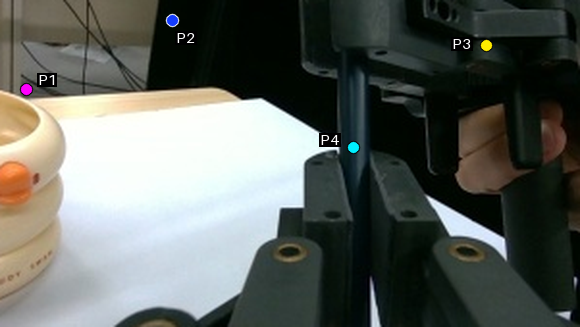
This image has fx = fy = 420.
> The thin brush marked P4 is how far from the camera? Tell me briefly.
Estimated at 9.3cm.
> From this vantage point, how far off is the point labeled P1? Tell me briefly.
Around 183.4cm.
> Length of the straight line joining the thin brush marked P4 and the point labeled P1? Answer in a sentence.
They're about 210.2cm apart.
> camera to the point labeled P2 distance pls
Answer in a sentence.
Its depth is about 141.7cm.
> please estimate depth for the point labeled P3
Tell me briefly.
About 11.4cm.
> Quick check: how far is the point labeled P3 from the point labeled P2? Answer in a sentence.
I'd say 144.9cm.
